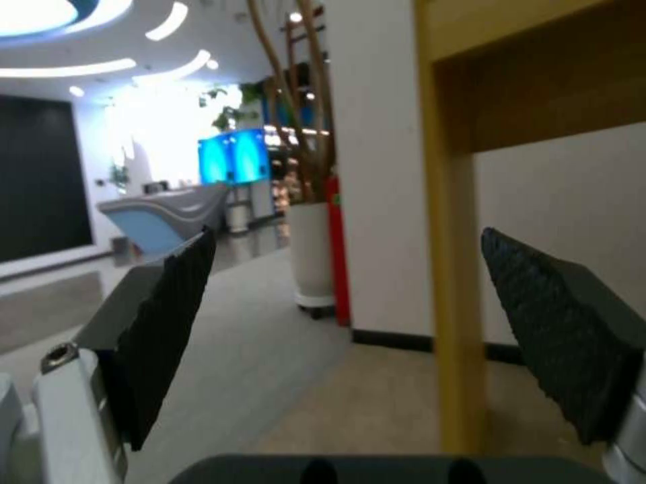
Operator: Tell me the distance from the camera to the point at (458, 242). In centimetres, please.
Robot: 67.3
Operator: Of the point at (297, 238) and the point at (416, 427), which lies nearer to the camera?
Robot: point at (416, 427)
Operator: Give the depth of the white plant pot relative to the camera. In centimetres, please.
Robot: 182.2
